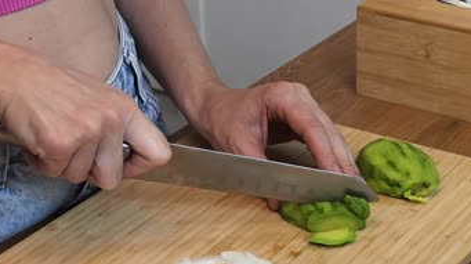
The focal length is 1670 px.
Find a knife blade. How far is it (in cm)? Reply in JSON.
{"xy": [254, 177], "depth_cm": 143.2}
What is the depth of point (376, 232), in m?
1.420
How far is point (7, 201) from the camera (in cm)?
146.9
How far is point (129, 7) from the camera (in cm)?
165.2
